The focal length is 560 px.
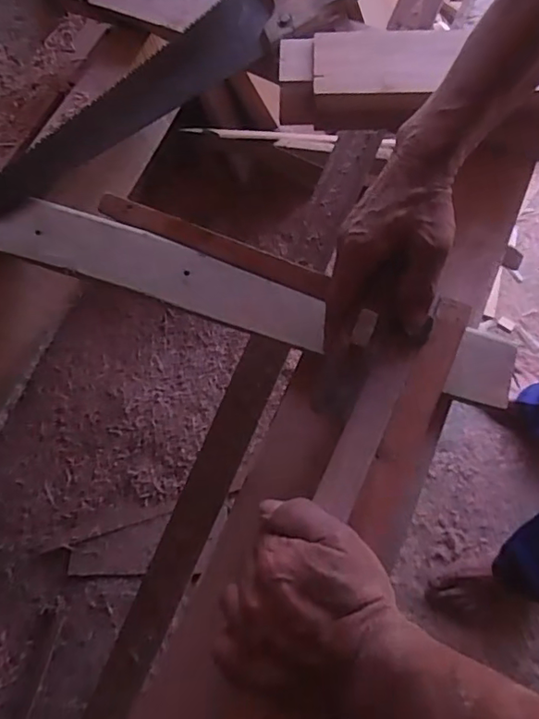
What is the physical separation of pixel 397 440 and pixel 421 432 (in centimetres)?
1.9

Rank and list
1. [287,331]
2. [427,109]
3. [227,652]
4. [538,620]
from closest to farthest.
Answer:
[427,109] → [227,652] → [287,331] → [538,620]

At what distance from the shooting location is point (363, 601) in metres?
0.377

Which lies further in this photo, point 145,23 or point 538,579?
point 538,579

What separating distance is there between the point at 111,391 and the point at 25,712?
1.766 feet

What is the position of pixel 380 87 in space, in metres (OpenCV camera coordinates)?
(0.101, -0.248, 0.466)

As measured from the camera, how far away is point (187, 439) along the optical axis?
1.187 m

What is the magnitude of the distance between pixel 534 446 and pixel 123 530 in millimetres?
798

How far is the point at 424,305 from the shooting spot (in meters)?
0.402

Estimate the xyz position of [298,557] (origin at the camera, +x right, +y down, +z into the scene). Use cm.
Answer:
(2.0, 11.8, 38.7)

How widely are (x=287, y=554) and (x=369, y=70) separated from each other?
398 mm

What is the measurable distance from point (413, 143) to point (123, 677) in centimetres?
76.7

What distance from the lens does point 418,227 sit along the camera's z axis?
1.229 ft

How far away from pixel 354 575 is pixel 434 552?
2.709 ft

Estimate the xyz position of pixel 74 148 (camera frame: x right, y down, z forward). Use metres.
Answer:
(-0.196, -0.216, 0.548)

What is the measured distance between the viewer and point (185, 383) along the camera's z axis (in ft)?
4.004

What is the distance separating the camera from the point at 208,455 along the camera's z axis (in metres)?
0.757

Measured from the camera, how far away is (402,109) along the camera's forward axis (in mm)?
490

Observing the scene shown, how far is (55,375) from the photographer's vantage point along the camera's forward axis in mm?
1194

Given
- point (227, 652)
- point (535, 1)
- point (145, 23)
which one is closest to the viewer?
point (535, 1)

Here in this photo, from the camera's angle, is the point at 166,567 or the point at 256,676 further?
the point at 166,567

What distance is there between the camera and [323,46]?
47.2 cm

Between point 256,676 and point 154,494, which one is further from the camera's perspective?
point 154,494
